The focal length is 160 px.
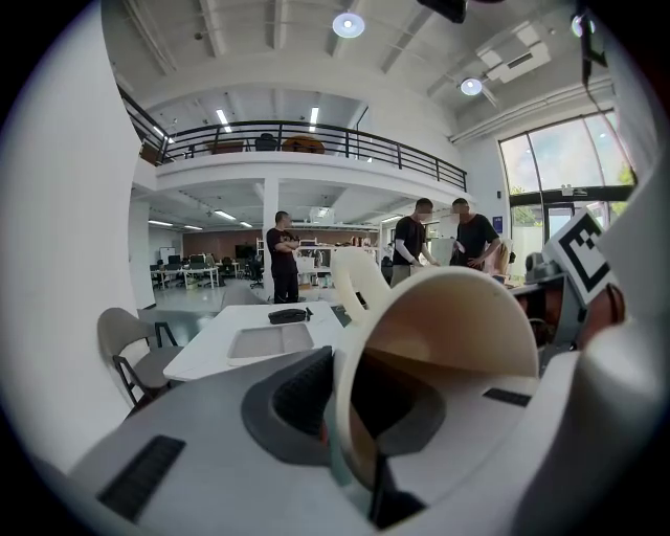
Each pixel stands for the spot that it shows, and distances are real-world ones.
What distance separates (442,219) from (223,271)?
28.077ft

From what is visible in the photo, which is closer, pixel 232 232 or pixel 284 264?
pixel 284 264

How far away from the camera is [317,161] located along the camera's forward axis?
2.442 m

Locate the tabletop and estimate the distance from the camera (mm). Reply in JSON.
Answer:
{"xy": [210, 351], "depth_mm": 481}

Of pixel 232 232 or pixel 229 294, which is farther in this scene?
pixel 232 232

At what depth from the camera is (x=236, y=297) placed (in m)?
1.231

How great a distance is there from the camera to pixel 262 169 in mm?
2303

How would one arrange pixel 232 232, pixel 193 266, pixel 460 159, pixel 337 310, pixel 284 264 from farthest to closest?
pixel 232 232 → pixel 193 266 → pixel 460 159 → pixel 337 310 → pixel 284 264

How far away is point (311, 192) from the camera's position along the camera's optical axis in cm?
376.2

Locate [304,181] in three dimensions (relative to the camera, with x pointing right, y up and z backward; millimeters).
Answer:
(-567, 1591, -2609)

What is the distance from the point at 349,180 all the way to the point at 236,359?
10.019 ft

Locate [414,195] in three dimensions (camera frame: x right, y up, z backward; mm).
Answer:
(1735, 1644, -3090)

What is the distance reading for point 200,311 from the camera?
269.6cm

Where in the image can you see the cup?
[450,355]

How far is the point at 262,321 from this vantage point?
0.771 m

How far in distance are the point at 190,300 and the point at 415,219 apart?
523.4cm

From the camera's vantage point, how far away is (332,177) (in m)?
2.620

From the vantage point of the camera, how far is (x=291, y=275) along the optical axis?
207.1 centimetres

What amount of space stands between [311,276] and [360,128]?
4.352 metres
